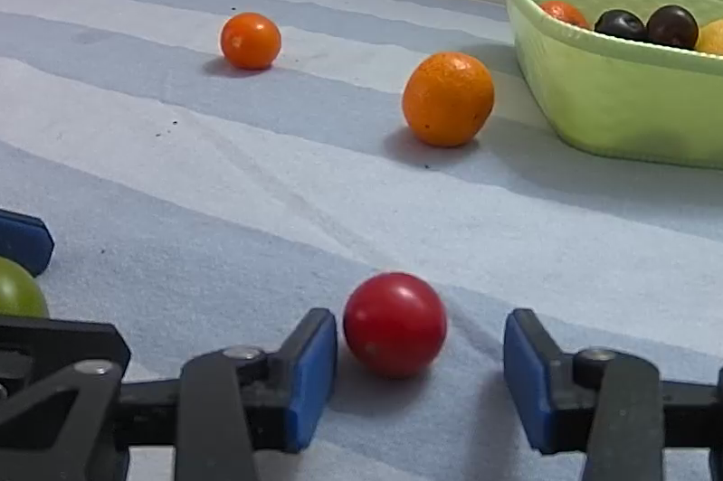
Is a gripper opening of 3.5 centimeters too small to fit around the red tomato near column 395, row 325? No
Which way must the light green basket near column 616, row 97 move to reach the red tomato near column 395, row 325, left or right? Left
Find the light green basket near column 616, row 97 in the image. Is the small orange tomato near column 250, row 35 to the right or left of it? Left
